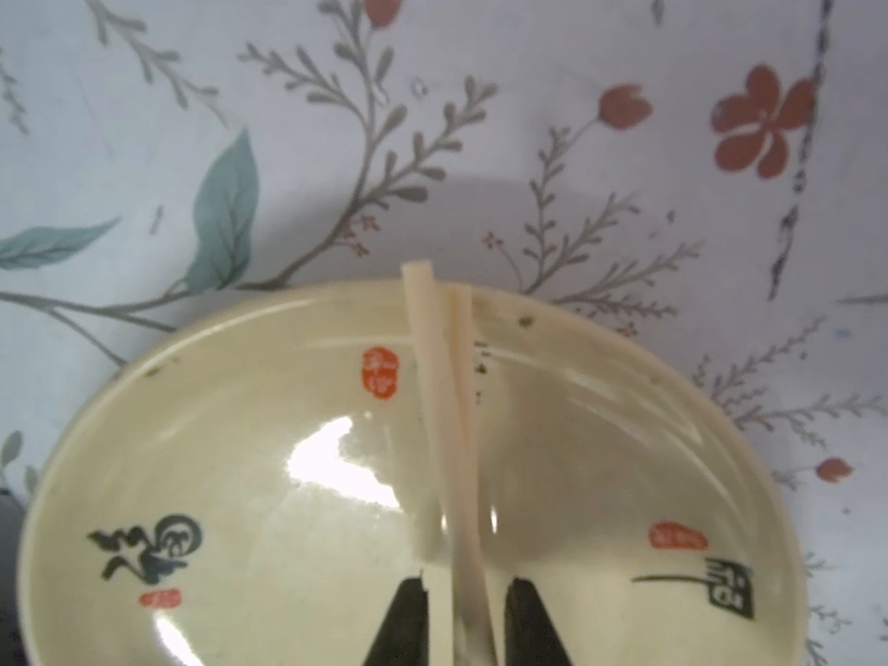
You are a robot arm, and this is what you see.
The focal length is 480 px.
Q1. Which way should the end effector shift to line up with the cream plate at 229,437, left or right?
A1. Left

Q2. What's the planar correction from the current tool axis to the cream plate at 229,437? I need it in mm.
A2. Left 46 millimeters and up 31 millimeters

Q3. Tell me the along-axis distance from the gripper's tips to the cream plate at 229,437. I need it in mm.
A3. 11 millimeters

